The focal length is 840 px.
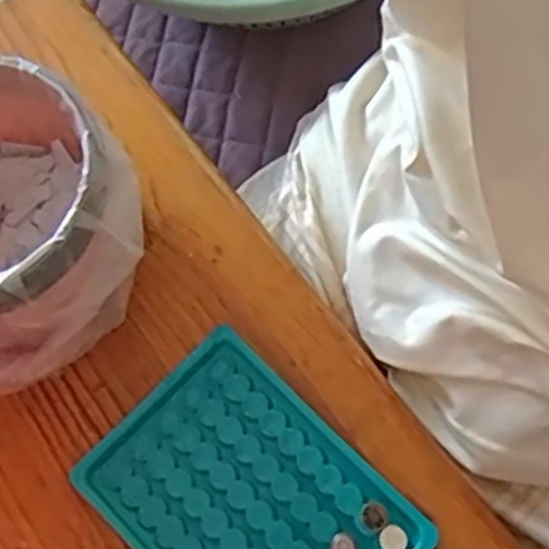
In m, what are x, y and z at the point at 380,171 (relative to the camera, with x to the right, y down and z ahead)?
(0.052, -0.051, 0.411)

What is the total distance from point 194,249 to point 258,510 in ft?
0.413

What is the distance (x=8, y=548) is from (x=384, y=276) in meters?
0.204

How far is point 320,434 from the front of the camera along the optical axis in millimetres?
385

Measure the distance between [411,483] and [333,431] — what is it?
0.040 metres

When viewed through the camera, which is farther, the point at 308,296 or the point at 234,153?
the point at 234,153

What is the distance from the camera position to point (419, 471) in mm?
382

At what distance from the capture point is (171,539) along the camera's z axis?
1.230 ft

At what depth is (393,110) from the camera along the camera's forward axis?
0.430 metres

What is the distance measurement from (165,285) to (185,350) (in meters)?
0.033

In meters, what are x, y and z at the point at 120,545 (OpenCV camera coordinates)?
(-0.065, 0.114, 0.378)

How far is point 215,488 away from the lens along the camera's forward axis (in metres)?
0.381

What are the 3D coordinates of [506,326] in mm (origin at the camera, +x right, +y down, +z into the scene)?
(98, 21, 359)

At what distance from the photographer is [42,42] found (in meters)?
0.470

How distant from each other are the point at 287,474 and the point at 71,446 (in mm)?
99

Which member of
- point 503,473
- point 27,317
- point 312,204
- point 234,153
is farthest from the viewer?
point 234,153

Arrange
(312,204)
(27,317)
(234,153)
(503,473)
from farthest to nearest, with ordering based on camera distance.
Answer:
(234,153) > (312,204) > (503,473) > (27,317)

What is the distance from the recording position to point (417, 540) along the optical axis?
0.364m

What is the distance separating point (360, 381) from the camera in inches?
15.53

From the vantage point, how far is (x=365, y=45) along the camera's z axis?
0.538 metres

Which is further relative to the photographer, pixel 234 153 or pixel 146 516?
pixel 234 153

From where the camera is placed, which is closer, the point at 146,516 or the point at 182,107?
the point at 146,516

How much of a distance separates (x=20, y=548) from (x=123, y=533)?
4.6 cm
